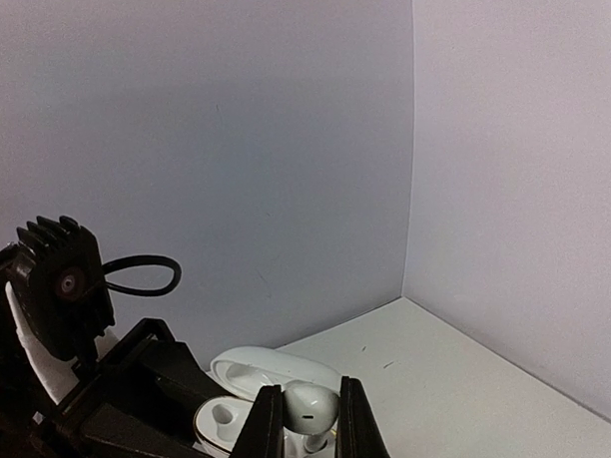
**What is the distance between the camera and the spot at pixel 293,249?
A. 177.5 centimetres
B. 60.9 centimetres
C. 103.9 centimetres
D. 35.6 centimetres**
B. 60.9 centimetres

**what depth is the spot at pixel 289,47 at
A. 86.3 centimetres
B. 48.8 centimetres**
B. 48.8 centimetres

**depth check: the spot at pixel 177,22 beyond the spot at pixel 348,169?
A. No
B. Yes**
A. No

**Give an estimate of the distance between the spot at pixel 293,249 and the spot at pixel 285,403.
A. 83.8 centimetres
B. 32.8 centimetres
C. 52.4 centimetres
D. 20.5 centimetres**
C. 52.4 centimetres

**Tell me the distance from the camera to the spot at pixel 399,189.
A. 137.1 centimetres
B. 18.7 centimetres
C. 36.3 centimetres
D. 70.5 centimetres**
D. 70.5 centimetres

